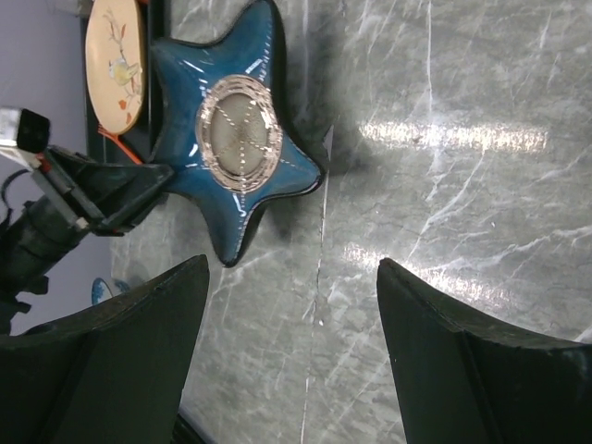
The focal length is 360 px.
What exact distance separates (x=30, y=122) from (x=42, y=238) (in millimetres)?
117

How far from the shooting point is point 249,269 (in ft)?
1.304

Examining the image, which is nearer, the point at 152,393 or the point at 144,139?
the point at 152,393

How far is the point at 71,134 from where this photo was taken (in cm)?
63.1

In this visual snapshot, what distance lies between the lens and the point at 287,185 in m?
0.271

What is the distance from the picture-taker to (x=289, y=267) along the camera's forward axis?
35.2cm

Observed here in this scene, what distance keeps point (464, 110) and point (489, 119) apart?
0.055 feet

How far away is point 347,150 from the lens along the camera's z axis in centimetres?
29.1

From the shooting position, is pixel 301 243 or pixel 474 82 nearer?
pixel 474 82

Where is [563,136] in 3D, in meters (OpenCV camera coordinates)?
(0.141, -0.045, 0.194)

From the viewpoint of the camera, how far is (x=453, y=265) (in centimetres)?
24.4

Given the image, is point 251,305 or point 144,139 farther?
point 144,139

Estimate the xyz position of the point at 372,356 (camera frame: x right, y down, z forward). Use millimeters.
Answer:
(57, 113, 299)

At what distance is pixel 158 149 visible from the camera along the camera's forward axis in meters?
0.360

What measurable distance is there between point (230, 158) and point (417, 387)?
27.3cm

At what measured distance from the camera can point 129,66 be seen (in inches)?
20.02

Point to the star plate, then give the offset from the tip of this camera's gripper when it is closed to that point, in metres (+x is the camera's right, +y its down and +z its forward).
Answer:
[236, 139], offset (-0.054, -0.090, 0.172)

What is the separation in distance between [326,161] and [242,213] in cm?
8.3
